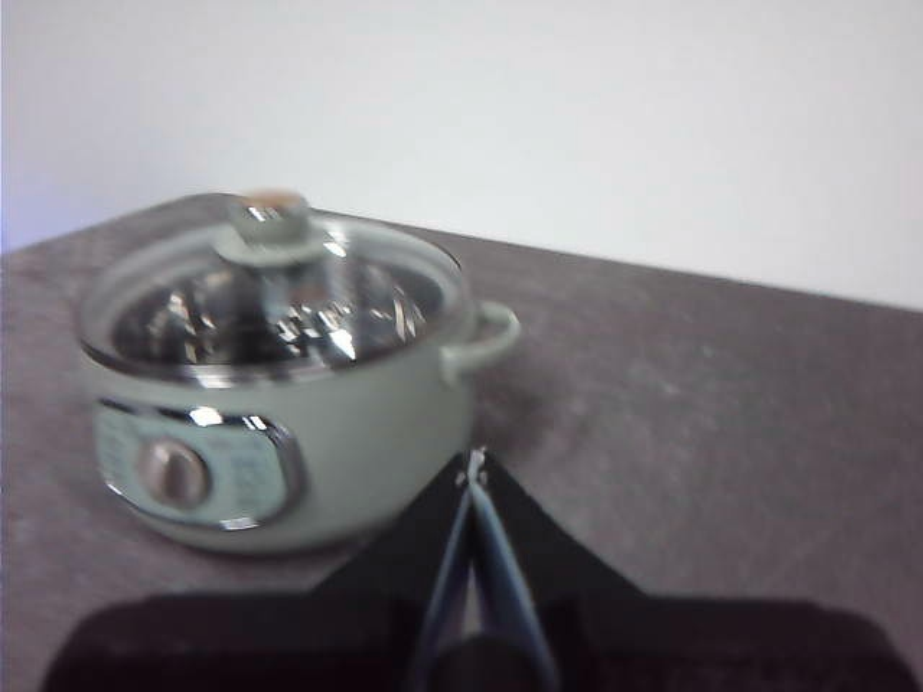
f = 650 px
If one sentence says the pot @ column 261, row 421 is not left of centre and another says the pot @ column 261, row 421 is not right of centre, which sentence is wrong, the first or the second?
the first

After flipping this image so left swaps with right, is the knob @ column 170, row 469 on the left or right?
right

